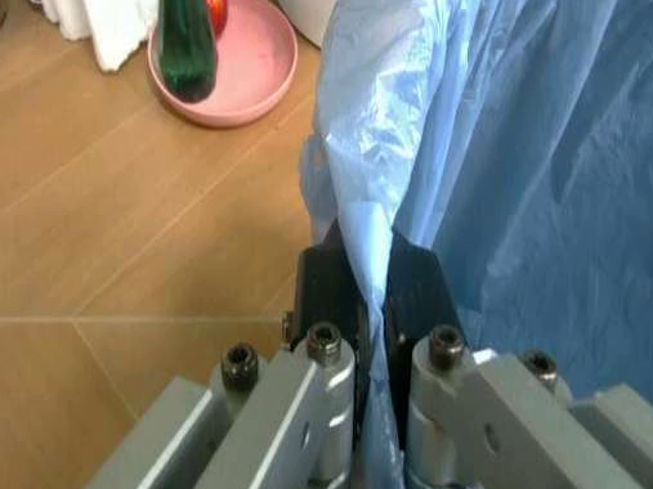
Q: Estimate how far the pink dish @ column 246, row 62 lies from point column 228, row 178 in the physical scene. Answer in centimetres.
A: 15.9 centimetres
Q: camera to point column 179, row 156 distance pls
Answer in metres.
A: 0.550 metres
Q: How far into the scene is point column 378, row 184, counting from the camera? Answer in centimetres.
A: 9.5 centimetres
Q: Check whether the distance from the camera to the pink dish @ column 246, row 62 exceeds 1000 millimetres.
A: no
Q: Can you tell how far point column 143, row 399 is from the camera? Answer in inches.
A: 16.8 inches
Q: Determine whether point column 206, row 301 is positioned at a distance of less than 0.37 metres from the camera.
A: no
